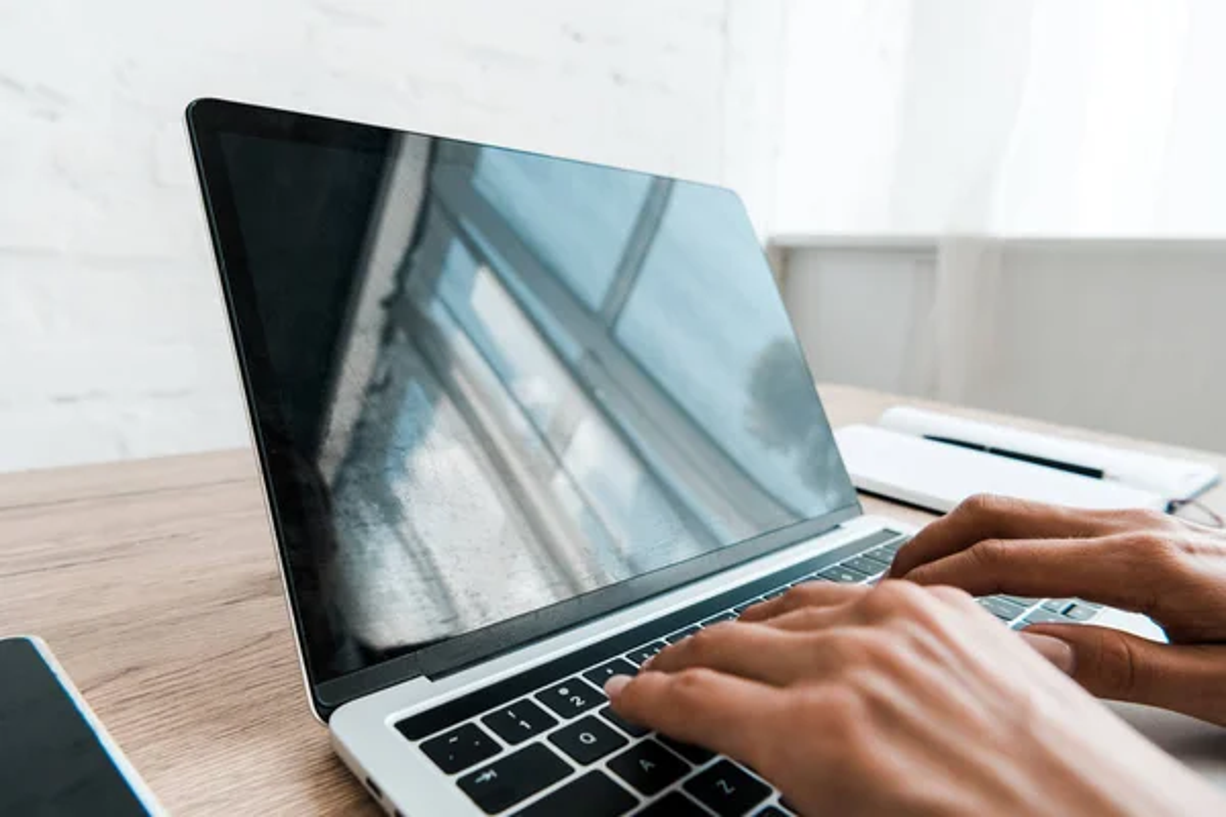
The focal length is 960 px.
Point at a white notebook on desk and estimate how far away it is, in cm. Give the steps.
Position in the image: (1008, 464)
Edges: (840, 448), (1216, 481)
Size in the image = sqrt((1216 - 840)^2 + (481 - 448)^2) = 377 px
Physical size ≈ 19.0 cm
Depth = focal length * physical size / size in the image = 960 * 19.0 / 377 = 48.4 cm
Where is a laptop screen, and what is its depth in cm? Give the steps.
Position in the image: (507, 380)
Edges: (231, 313), (838, 460)
Size in the image = sqrt((838 - 231)^2 + (460 - 313)^2) = 625 px
Physical size ≈ 19.1 cm
Depth = focal length * physical size / size in the image = 960 * 19.1 / 625 = 29.3 cm
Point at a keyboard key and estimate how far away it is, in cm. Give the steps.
Position in the image: (648, 766)
Edges: (609, 762), (687, 771)
Size in the image = sqrt((687 - 609)^2 + (771 - 762)^2) = 79 px
Physical size ≈ 1.7 cm
Depth = focal length * physical size / size in the image = 960 * 1.7 / 79 = 20.7 cm
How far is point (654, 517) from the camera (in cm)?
30.8
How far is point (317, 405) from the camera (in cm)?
25.3
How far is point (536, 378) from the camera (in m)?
0.304
